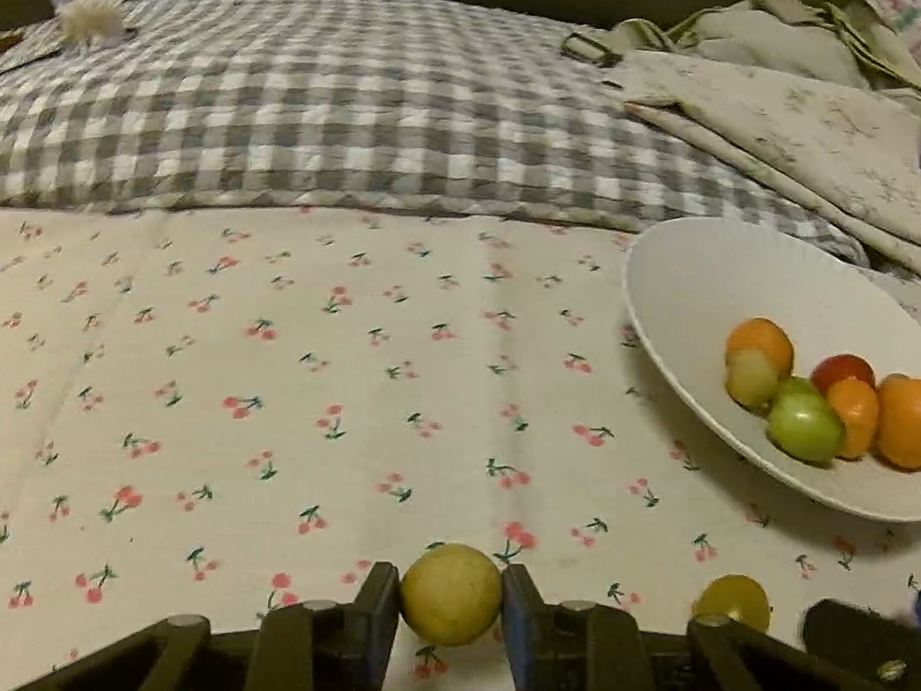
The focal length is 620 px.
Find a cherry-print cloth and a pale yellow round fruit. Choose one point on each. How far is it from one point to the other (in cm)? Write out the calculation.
Cherry-print cloth: pixel (209, 415), depth ≈ 25.0 cm
Pale yellow round fruit: pixel (449, 606), depth ≈ 13.9 cm
Offset in the image plane ≈ 11.3 cm
Depth offset = 25.0 - 13.9 = 11.1 cm
Distance = √(offset in the image plane² + depth offset²) = √(11.3² + 11.1²) = 15.8 cm
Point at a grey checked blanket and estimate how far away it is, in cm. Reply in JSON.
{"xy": [292, 117], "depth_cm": 34.5}
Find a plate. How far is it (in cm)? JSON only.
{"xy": [691, 283], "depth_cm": 30.8}
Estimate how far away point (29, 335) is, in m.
0.270
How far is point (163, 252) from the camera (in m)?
0.322
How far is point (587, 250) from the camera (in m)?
0.350
